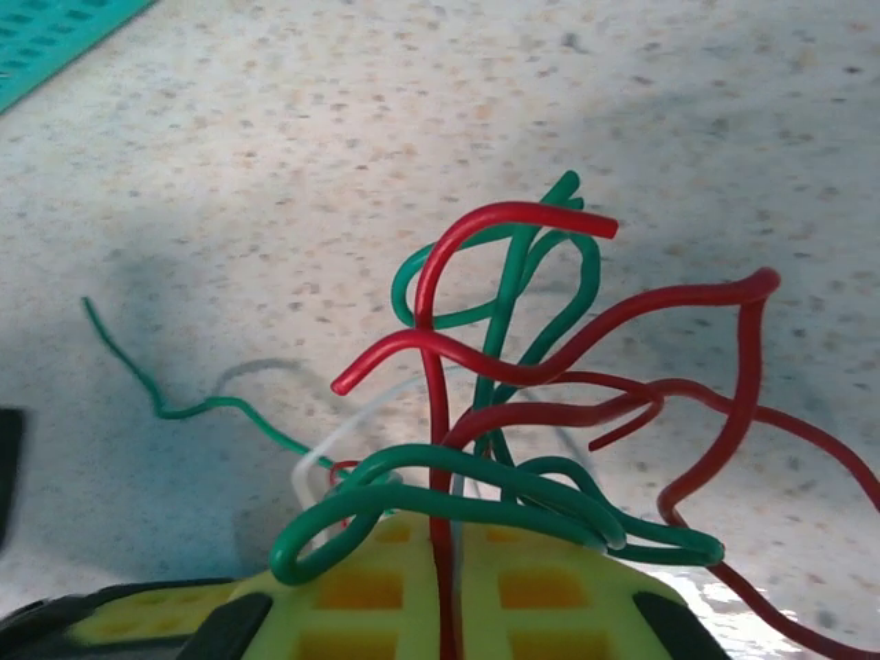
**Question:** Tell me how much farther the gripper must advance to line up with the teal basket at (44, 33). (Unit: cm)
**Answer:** Approximately 15.1 cm.

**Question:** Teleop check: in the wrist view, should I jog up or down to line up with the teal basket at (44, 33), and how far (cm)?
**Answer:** I'd say 8.5 cm up.

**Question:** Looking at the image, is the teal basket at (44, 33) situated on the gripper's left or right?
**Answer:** It's left for the teal basket at (44, 33).

